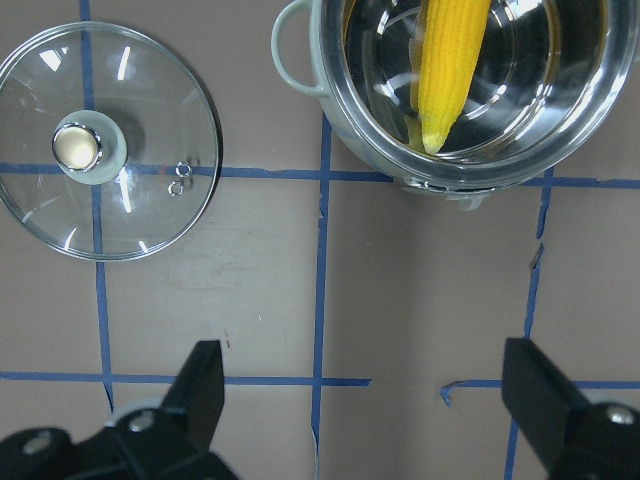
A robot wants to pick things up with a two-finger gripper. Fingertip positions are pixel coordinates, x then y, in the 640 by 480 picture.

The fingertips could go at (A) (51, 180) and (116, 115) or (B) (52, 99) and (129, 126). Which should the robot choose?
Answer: A

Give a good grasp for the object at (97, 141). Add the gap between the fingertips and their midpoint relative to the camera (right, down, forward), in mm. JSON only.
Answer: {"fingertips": [[47, 142], [135, 154]], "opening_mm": 81, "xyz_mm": [-221, -84, 436]}

